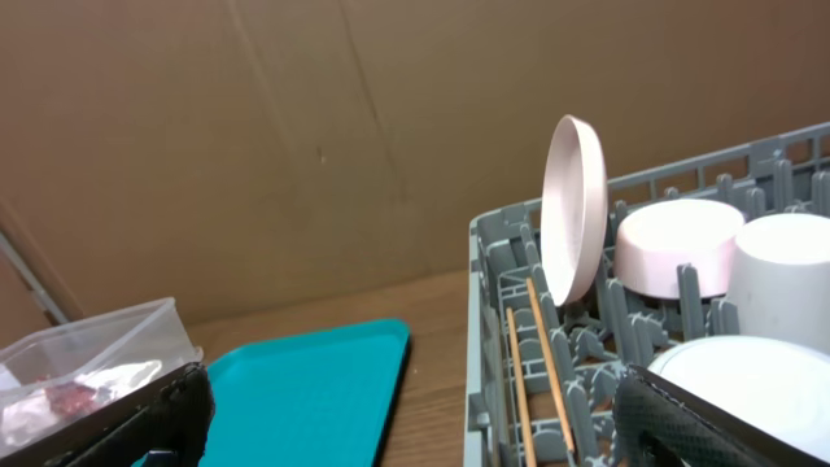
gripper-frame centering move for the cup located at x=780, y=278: 22 cm right, 6 cm down.
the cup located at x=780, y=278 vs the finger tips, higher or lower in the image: Higher.
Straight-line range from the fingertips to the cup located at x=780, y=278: 28 cm.
